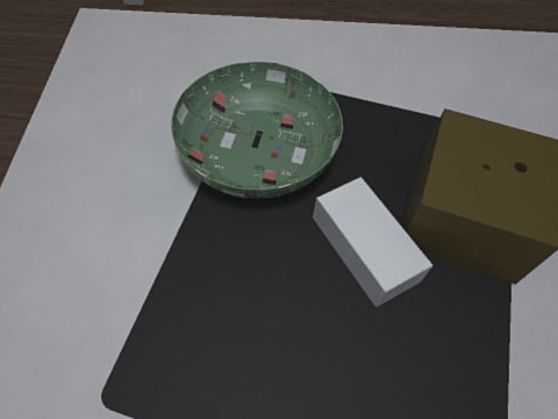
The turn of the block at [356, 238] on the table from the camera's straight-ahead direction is 34 deg.
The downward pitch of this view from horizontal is 58 deg.
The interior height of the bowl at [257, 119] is 37 mm.
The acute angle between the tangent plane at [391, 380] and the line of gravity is 90 deg.
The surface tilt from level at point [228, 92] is 45 deg.
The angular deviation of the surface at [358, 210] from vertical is 90 deg.
